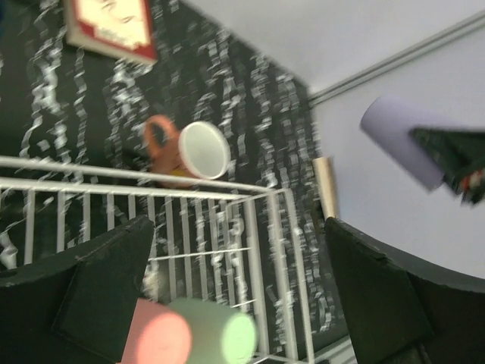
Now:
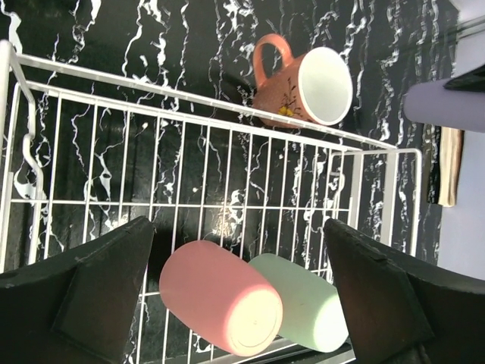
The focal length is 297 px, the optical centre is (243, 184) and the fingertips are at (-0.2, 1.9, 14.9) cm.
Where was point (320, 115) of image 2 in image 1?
[205, 172]
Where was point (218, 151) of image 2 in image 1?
[123, 215]
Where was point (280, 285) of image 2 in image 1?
[190, 317]
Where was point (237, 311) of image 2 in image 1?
[146, 339]
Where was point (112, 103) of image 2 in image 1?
[14, 183]
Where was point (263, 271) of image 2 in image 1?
[176, 309]
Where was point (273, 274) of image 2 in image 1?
[185, 311]
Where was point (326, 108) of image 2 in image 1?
[208, 166]
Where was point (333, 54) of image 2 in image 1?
[207, 126]
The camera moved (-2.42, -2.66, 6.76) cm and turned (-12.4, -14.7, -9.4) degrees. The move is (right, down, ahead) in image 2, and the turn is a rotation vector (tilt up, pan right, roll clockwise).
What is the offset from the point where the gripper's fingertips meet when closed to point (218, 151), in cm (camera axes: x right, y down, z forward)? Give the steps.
Match in image 1: (123, 215)
Lens distortion: small
With the camera's turn undone = (123, 215) rotated by (12.4, 14.7, 9.4) degrees = (206, 138)
Disparity in y = 138 − 151 = -13 px
Pixels from centre = 138 − 184 = -46 px
Depth = (focal length × move down − pixels from centre × move ahead) / disparity = (297 × (-2.66) − (-46) × 6.76) / (-13) = (-790.02 − (-310.96)) / (-13) = -479.06 / (-13) = 36.9 cm
Right of the camera = (x − centre x) × depth / focal length = (218 − 243) × 36.9 / 297 = -3.1 cm
Down from the camera = (y − centre y) × depth / focal length = (151 − 184) × 36.9 / 297 = -4.1 cm
Offset = (right, down, depth) − fingertips = (-3.1, -4.1, 36.9) − (-0.2, 1.9, 14.9) = (-2.9, -6.0, 22.0) cm
Would closing now pinch that exact spot? no
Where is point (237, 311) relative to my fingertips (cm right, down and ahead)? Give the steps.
Match in image 1: (146, 339)
Lens distortion: small
With the camera's turn undone = (146, 339) rotated by (12.4, 14.7, 9.4) degrees = (214, 249)
Disparity in y = 249 − 311 = -62 px
Pixels from centre = 249 − 184 = 65 px
Depth = (focal length × move down − pixels from centre × move ahead) / disparity = (297 × (-2.66) − 65 × 6.76) / (-62) = (-790.02 − 439.4) / (-62) = -1229.42 / (-62) = 19.8 cm
Right of the camera = (x − centre x) × depth / focal length = (237 − 243) × 19.8 / 297 = -0.4 cm
Down from the camera = (y − centre y) × depth / focal length = (311 − 184) × 19.8 / 297 = 8.5 cm
Offset = (right, down, depth) − fingertips = (-0.4, 8.5, 19.8) − (-0.2, 1.9, 14.9) = (-0.2, 6.6, 4.9) cm
Would closing now pinch that exact spot? no
